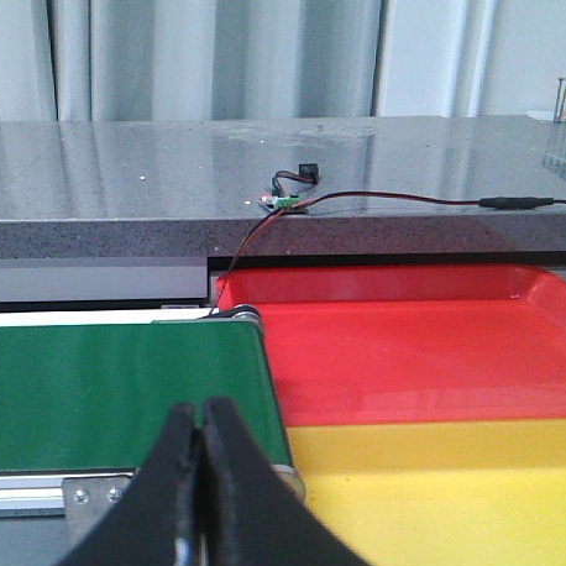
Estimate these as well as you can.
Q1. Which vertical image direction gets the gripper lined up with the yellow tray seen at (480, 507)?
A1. Down.

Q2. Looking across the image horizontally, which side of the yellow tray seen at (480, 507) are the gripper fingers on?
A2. Left.

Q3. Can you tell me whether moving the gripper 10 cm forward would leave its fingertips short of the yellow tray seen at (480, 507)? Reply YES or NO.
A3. YES.

